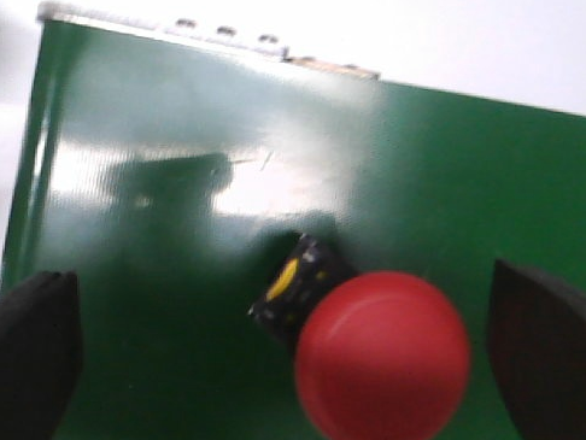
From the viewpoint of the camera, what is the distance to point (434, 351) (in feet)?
0.45

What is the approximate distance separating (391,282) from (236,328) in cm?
7.4

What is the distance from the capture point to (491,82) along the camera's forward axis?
0.28m

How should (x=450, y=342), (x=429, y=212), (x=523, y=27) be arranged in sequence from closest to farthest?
(x=450, y=342) < (x=429, y=212) < (x=523, y=27)

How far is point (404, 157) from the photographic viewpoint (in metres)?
0.20

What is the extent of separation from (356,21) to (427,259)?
0.12 m

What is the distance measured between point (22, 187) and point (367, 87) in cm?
11.6

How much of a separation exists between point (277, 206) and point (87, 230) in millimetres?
61

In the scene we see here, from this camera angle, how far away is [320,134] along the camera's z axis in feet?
0.65

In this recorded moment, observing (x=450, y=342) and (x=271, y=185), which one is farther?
(x=271, y=185)

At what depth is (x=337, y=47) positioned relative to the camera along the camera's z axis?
0.27 m

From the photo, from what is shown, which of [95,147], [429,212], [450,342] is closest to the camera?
[450,342]

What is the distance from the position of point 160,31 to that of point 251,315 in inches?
3.79

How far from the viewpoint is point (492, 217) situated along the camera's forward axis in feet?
0.70

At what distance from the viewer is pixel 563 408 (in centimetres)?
9.5

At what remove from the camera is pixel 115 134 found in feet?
0.61

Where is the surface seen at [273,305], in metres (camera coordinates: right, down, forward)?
(-0.006, 0.025, 0.176)

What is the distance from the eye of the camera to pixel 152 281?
0.633ft

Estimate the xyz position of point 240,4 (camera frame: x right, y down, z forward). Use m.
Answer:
(-0.023, -0.096, 0.257)

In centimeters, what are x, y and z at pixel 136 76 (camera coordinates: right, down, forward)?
(-5.0, -4.6, 18.6)

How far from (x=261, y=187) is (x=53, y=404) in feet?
0.35

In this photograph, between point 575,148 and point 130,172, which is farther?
point 575,148

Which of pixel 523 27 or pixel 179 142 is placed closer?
pixel 179 142
